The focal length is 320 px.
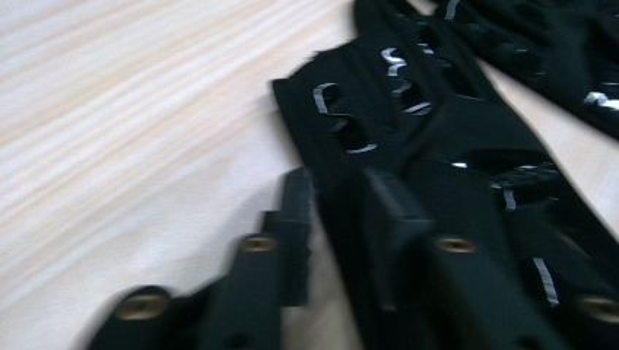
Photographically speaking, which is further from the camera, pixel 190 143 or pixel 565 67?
pixel 565 67

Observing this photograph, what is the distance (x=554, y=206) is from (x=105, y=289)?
0.144 m

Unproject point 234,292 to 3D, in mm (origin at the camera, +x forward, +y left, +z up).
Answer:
(55, 13, -21)

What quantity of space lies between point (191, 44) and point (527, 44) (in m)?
0.161

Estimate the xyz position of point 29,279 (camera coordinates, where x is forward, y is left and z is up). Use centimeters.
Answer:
(9.9, 8.8, -3.3)

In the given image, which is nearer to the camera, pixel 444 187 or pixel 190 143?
pixel 444 187

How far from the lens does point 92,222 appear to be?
0.353 ft

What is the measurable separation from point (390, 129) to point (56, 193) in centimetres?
11.9

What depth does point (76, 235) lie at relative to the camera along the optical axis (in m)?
0.105

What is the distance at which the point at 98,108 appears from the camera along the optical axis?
0.413 feet

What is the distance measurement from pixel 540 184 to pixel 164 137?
0.440 ft

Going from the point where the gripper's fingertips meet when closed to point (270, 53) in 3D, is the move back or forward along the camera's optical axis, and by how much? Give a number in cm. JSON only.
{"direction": "forward", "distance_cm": 3.3}

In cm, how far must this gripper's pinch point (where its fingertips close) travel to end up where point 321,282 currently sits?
3.0

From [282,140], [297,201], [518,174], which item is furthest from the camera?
[282,140]

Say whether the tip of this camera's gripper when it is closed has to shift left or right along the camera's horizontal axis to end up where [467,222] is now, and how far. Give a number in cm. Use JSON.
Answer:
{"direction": "right", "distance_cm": 3.5}

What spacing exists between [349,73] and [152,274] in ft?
0.332

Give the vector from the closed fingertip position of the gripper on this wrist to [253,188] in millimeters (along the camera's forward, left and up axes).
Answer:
(4, 30, 2)

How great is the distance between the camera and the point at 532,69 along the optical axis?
0.149 meters

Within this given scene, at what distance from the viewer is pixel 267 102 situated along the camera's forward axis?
5.24 inches

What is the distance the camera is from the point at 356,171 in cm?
10.1

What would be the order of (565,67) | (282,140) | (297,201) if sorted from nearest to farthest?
(297,201)
(282,140)
(565,67)

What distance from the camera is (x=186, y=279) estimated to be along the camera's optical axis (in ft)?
0.337

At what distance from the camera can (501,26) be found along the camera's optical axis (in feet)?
0.522

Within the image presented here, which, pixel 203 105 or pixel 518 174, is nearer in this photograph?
pixel 518 174

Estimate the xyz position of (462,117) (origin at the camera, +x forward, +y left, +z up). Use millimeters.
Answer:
(113, -54, 21)

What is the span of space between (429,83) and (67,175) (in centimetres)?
13.8

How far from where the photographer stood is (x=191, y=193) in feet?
0.376
